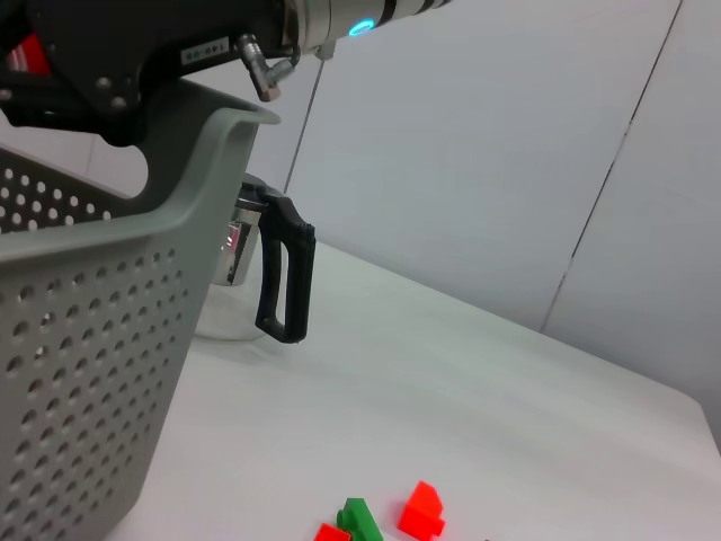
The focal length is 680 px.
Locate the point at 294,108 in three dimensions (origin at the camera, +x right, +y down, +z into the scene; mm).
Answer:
(-75, -212, 893)

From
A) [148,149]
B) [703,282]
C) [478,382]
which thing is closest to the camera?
[148,149]

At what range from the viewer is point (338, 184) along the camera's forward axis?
910 millimetres

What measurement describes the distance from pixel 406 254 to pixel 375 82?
222 mm

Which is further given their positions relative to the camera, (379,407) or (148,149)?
(379,407)

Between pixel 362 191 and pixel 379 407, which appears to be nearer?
pixel 379 407

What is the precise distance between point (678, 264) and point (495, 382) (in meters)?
0.321

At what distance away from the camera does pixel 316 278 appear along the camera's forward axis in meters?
0.758

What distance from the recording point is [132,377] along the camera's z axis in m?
0.257

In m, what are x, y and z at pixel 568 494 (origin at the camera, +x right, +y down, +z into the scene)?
(0.150, 0.154, 0.480)

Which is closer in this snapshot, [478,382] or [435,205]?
[478,382]

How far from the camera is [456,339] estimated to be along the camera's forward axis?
0.714 metres

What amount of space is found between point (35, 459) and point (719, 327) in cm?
78.1

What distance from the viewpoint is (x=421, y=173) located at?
2.880 feet

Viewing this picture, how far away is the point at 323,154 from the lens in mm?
907

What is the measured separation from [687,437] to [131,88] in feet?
1.995

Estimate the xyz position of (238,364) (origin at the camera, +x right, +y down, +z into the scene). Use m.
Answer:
(-0.083, 0.068, 0.501)

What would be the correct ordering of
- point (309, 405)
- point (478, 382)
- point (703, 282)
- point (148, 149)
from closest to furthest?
point (148, 149)
point (309, 405)
point (478, 382)
point (703, 282)

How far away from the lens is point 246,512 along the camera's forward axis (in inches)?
13.81

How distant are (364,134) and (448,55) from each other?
14.1 cm

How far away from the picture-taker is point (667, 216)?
80.2 cm

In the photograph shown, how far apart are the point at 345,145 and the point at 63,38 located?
639mm

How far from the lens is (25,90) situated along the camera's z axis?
0.278 meters
